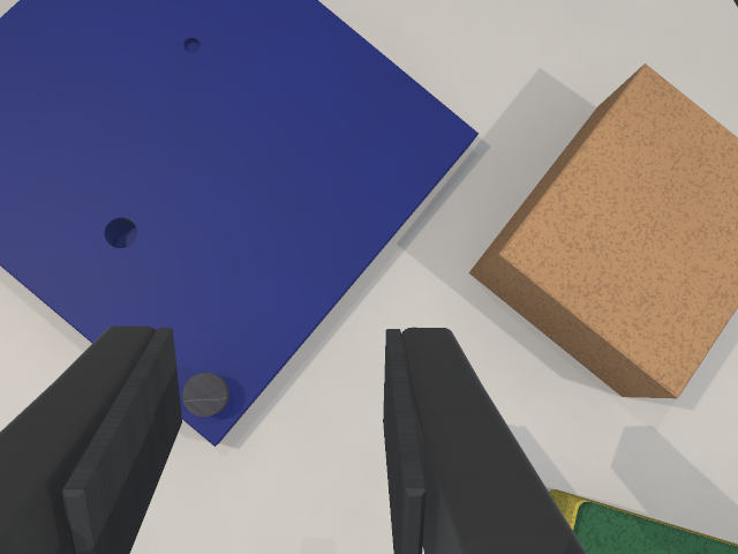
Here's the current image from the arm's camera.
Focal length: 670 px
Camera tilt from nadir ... 12°
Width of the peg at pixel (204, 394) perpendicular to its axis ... 16 millimeters
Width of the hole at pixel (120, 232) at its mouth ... 12 millimeters
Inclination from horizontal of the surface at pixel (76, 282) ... 0°
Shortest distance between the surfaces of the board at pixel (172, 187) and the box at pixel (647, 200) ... 34 millimeters
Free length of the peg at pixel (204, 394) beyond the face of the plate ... 11 millimeters
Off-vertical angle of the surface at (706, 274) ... 90°
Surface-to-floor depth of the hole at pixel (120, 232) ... 12 millimeters
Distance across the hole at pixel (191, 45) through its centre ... 7 millimeters
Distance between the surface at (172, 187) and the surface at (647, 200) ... 183 millimeters
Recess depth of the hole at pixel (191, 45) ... 3 millimeters
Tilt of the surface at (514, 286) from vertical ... 0°
